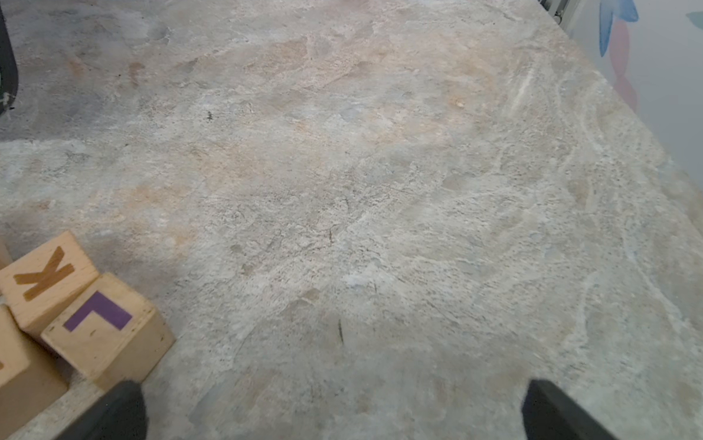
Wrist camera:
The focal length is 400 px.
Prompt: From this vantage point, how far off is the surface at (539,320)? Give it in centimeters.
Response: 19.9 cm

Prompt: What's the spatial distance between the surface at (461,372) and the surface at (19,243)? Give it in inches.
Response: 8.8 in

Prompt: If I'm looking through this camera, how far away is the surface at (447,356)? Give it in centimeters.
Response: 18.6 cm

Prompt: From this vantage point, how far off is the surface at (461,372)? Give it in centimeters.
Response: 18.3 cm

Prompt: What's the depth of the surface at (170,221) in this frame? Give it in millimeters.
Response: 215 mm

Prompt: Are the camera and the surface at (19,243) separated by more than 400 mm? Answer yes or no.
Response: No

